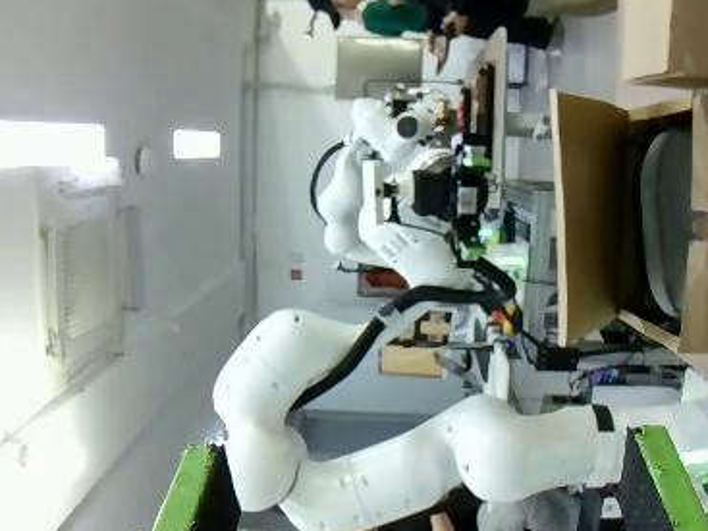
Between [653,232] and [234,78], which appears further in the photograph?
[234,78]

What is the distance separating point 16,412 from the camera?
2.388m

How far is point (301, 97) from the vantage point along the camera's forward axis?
577.4 centimetres

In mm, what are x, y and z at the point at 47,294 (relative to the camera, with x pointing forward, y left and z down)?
(2636, 1223, 112)

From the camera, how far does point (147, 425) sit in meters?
3.775

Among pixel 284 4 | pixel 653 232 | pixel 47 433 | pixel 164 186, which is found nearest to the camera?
pixel 653 232

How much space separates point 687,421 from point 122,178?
3.022m

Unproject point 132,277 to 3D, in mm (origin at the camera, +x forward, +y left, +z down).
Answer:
(3521, 1143, 58)

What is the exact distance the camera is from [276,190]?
231.25 inches

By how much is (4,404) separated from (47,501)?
0.535 metres

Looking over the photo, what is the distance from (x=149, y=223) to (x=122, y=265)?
0.446 m

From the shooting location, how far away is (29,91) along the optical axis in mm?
2425

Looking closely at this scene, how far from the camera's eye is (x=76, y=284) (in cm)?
291.5

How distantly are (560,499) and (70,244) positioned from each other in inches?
91.05

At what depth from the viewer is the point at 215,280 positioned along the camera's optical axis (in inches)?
203.50

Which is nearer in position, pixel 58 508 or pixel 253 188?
pixel 58 508

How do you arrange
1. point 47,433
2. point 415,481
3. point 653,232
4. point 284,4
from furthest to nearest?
point 284,4
point 47,433
point 415,481
point 653,232

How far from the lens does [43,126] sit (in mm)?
2553

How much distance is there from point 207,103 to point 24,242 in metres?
2.539

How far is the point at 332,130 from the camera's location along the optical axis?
5.794 metres

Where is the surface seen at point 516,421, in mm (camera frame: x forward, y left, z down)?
(883, -209, 202)

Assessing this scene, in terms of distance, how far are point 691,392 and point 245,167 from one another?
512.6 cm

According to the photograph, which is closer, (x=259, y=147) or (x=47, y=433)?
(x=47, y=433)
